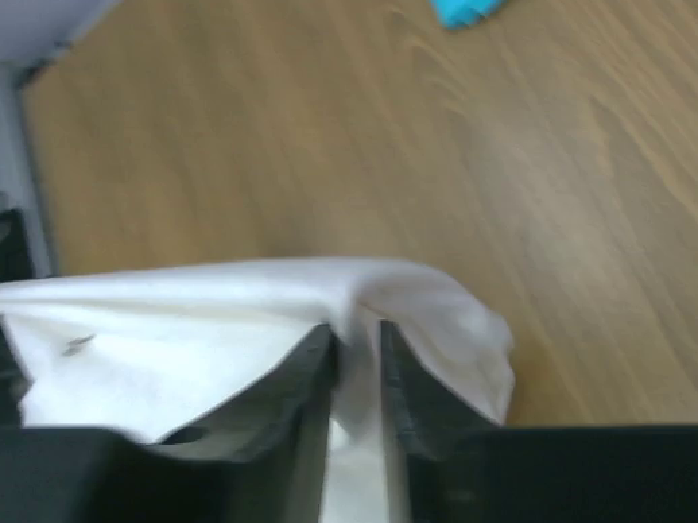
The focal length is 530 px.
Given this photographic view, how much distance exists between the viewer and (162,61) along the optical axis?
1.613ft

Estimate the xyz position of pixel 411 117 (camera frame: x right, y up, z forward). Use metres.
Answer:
(0.043, 0.098, 0.363)

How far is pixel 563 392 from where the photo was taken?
0.963ft

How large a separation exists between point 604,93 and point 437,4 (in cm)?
12.6

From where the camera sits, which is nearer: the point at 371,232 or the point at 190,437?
the point at 190,437

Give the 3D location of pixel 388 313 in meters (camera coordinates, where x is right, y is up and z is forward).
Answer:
(0.012, -0.016, 0.161)

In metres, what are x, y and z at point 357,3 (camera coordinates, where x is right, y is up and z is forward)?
(0.007, 0.193, 0.397)

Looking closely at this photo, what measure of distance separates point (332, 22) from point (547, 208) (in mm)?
221

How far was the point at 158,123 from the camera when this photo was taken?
482 mm

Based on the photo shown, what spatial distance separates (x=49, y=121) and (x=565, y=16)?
1.656 ft

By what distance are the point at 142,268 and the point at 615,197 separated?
14.75 inches

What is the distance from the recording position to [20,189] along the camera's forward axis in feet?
1.84

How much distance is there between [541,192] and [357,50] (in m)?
0.17

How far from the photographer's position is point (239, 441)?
2.79 inches

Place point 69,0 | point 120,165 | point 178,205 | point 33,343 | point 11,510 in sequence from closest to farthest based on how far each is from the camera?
point 11,510, point 33,343, point 178,205, point 120,165, point 69,0

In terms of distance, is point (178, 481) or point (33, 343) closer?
point (178, 481)

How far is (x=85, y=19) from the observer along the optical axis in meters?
0.61

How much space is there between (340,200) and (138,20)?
0.990ft

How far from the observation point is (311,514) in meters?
0.09

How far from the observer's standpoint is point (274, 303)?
15.7cm

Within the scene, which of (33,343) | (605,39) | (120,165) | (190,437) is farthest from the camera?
(120,165)

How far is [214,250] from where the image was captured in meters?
0.43

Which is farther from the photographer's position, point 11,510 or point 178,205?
point 178,205
